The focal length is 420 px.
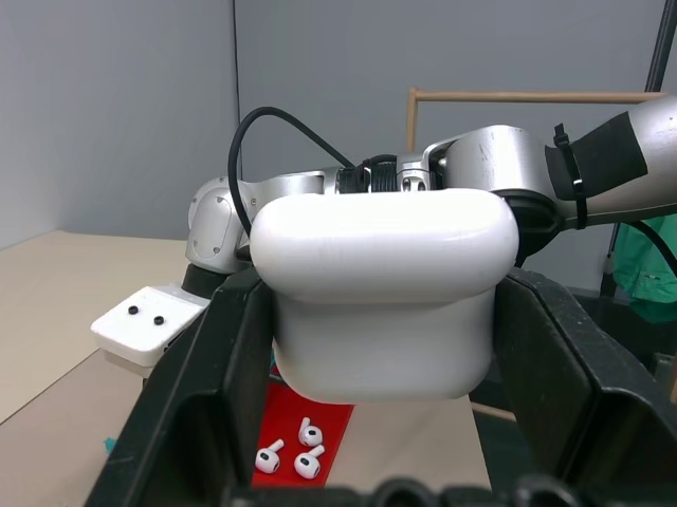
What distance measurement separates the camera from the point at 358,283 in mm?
79

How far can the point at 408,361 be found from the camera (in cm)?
9.3

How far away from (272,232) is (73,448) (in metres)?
0.331

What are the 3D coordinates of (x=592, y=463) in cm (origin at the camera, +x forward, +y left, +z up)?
(6.4, -4.0, -3.3)

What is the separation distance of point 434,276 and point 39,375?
0.458 m

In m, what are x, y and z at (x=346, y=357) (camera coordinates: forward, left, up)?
(0.094, -0.002, -0.023)

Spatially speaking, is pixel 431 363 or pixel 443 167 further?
pixel 443 167

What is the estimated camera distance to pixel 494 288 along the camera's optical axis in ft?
0.293

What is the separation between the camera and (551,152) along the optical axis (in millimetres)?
264

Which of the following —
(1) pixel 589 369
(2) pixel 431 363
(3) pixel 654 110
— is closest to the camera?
(1) pixel 589 369

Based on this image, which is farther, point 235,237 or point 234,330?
point 235,237

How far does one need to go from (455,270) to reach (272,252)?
0.034m

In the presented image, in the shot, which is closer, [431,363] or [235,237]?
[431,363]

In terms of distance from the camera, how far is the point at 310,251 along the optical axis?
77mm

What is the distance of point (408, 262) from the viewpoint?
0.251ft

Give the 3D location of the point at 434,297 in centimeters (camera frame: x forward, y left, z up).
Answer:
(8.1, -1.9, -0.9)

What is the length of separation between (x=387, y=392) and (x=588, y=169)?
223 mm

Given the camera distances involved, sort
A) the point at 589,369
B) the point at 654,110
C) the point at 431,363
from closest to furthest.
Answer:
the point at 589,369 → the point at 431,363 → the point at 654,110

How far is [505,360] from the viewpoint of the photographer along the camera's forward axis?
3.44 inches

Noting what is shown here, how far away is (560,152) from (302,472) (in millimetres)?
272

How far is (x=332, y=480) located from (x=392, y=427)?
0.072 metres

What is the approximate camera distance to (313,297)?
0.083m

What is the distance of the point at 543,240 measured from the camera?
0.264 m
